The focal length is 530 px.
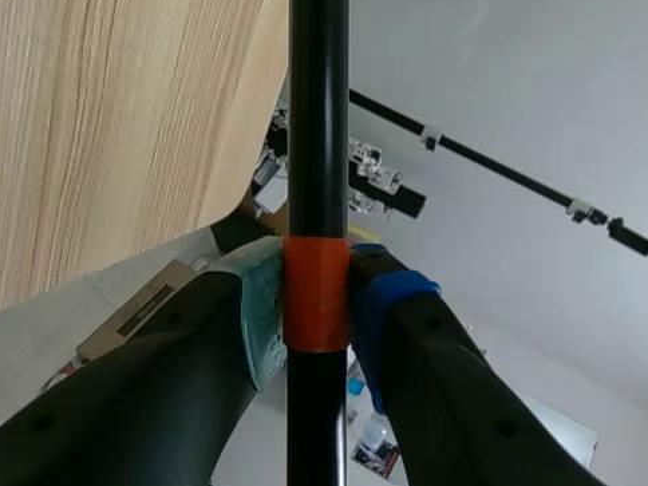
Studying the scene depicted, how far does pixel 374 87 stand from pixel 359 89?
57mm

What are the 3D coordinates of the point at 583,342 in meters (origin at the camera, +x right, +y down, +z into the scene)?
(1.079, 0.414, 2.092)

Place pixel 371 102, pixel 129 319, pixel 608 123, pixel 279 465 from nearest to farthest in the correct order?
pixel 371 102, pixel 608 123, pixel 129 319, pixel 279 465

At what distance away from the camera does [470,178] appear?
1.74 metres

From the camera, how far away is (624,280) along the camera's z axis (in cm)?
169.2

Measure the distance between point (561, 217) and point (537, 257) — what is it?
0.860 ft

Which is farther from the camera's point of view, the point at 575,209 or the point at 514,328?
the point at 514,328

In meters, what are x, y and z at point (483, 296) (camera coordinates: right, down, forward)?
(0.700, 0.235, 2.246)

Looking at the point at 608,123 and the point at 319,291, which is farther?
the point at 608,123

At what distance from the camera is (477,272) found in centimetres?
213.6

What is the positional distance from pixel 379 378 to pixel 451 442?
35 mm

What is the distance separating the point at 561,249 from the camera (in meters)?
1.75

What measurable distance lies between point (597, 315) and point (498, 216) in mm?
576

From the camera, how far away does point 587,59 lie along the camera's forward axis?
3.951 ft

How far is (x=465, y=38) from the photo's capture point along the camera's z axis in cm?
134.0

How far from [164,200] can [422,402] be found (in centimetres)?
34.1

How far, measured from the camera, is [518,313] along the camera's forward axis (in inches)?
86.45

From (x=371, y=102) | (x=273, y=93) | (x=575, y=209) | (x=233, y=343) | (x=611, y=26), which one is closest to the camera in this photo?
(x=233, y=343)

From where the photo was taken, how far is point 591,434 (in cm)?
218.1

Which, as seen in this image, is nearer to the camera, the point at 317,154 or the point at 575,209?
the point at 317,154

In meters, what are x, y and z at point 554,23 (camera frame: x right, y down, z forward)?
(0.541, -0.516, 1.183)

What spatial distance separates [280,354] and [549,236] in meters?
1.80

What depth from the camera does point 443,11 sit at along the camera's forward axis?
1.32 meters
